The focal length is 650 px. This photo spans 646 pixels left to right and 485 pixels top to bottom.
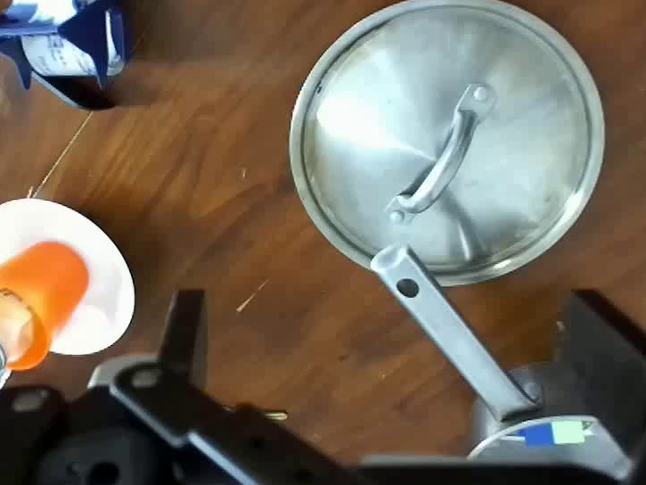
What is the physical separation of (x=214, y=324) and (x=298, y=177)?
0.153m

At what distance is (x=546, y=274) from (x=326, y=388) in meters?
0.193

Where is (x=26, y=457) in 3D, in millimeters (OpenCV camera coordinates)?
(-43, 31, 91)

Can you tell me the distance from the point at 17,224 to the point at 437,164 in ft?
1.033

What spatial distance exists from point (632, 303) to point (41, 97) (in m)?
0.436

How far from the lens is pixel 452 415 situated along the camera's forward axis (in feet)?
1.736

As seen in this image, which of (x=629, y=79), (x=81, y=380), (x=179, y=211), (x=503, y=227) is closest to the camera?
(x=629, y=79)

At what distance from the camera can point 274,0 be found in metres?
0.405

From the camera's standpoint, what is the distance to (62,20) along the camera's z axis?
360 millimetres

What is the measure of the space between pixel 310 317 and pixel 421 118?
17.7 cm

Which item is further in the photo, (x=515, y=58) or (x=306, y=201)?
(x=306, y=201)

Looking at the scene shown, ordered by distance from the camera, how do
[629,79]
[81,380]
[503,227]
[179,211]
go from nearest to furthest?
[629,79], [503,227], [179,211], [81,380]

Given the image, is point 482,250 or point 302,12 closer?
point 302,12

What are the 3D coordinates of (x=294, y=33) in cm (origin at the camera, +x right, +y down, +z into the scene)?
(-1.9, -13.2, 41.2)

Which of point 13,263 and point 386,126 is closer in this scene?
point 386,126

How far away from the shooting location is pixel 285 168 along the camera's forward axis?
45.4cm

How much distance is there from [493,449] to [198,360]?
0.365 metres

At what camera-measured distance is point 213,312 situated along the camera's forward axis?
520mm

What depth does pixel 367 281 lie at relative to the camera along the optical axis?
48.5 centimetres

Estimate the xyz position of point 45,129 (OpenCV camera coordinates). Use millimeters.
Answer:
(-206, -84, 468)

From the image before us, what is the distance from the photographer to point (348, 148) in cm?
43.9

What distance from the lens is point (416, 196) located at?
0.412 metres

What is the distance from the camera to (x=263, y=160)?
1.490 feet
